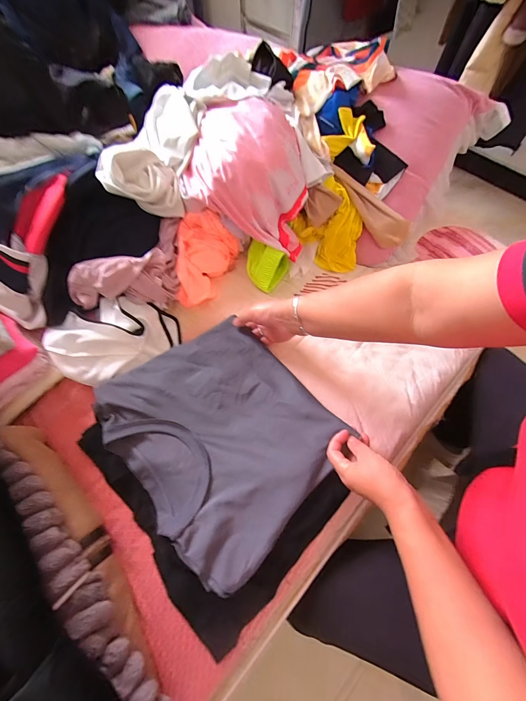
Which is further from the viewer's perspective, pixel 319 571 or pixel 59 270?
pixel 59 270

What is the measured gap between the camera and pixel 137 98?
2.149ft

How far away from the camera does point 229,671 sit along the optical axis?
39.1cm

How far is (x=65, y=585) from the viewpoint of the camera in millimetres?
318

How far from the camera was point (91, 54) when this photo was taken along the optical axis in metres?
0.78

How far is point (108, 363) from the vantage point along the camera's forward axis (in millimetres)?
507

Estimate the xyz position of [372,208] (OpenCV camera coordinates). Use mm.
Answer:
(228, -297, 603)

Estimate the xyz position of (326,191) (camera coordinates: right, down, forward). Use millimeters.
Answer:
(128, -322, 582)

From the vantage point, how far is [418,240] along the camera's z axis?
0.69m

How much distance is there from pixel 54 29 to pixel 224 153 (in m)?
0.61

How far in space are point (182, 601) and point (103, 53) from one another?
124.7 cm

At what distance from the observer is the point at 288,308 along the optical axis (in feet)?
1.47

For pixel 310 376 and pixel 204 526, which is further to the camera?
pixel 310 376

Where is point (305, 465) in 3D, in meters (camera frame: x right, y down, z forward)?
(0.064, 0.175, 0.439)

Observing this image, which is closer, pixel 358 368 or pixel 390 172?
pixel 358 368

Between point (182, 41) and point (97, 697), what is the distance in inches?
49.07

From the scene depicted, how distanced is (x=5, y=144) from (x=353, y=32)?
4.693ft

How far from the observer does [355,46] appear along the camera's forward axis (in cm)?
66.9

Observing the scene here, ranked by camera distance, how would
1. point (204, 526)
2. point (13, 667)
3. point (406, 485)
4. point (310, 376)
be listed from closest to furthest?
point (13, 667)
point (406, 485)
point (204, 526)
point (310, 376)

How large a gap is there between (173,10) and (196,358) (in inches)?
40.18

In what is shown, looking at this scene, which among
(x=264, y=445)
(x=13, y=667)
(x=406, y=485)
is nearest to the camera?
(x=13, y=667)

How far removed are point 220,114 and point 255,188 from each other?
0.547 ft

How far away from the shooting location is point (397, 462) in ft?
1.66
